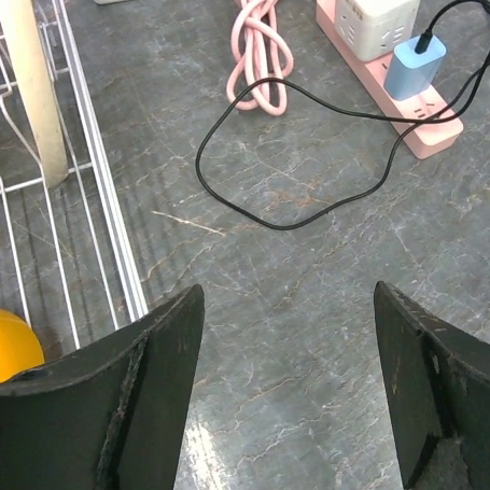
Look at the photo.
Input: Pushing the pink power strip from its right side in the image, would it travel toward the edge or the middle of the photo?
Output: the middle
Input: If a printer prints this photo starting from its top edge, which of the white adapter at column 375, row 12 or the pink power strip gets printed first?
Output: the white adapter
Input: Would the plug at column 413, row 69 survive a crop that discards the left half of the image?
Output: yes
Input: To come at the plug from its side facing away from the gripper, should you approach it from its right or left, in the camera's view?
Output: right
Input: To hold on to the pink power strip for as long as possible while panning, which way should the camera go, left or right?
Output: right
Input: If the camera had to face away from the white adapter, which way would it rotate, left or right?
Output: left
